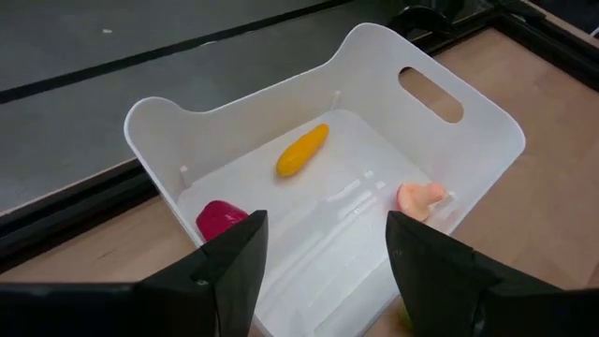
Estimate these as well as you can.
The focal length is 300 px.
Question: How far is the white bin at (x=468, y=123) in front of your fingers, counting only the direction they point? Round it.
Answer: 11 cm.

